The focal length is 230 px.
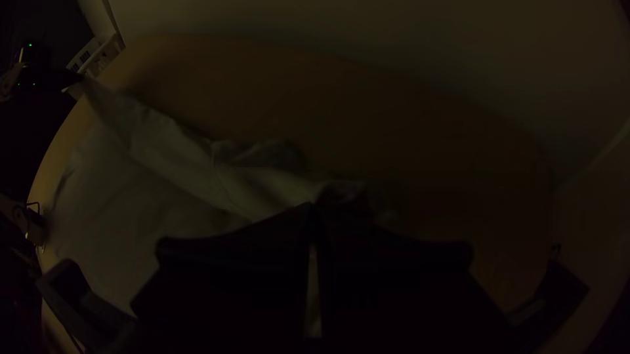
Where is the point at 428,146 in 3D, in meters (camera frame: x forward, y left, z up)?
(0.283, -0.158, 0.004)

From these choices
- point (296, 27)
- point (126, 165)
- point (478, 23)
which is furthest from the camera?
point (296, 27)

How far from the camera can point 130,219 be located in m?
0.22

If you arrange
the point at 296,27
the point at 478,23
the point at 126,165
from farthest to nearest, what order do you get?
the point at 296,27 → the point at 126,165 → the point at 478,23

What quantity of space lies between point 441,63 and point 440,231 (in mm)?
280

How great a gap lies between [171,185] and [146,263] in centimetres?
11.5

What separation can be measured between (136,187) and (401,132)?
1.284 feet

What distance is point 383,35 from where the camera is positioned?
1.102 ft

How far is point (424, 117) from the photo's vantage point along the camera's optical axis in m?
0.31

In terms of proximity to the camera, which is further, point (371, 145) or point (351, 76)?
point (351, 76)

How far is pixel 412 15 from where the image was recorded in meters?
0.28

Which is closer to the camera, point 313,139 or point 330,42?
point 313,139

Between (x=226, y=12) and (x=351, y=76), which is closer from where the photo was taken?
(x=351, y=76)

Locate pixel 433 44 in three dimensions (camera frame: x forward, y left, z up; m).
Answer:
(0.309, -0.199, 0.175)

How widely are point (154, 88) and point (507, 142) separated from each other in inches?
26.86

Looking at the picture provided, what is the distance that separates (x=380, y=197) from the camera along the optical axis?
0.25 metres

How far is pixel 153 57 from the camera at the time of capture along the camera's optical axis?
0.45 m

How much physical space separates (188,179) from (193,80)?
229mm

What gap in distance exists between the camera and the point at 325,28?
366 mm

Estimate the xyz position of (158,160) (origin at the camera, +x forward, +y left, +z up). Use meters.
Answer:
(0.245, 0.204, -0.014)

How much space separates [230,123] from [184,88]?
0.15 m

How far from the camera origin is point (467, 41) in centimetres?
27.2

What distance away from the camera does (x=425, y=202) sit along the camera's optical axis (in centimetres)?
24.3
